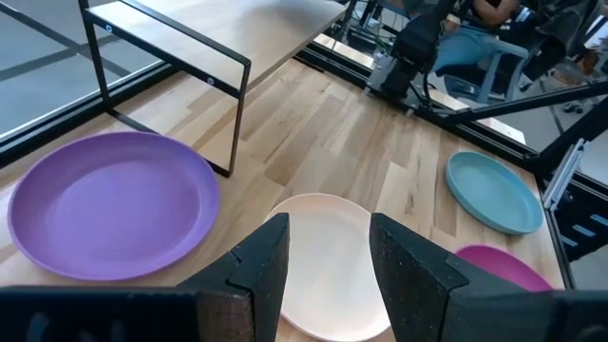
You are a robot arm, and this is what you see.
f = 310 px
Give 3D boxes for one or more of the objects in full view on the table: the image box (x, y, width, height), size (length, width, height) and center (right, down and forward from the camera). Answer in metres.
purple plate: [9, 132, 210, 148], [0.190, 0.181, 0.025], [-0.199, 0.031, 0.346] m

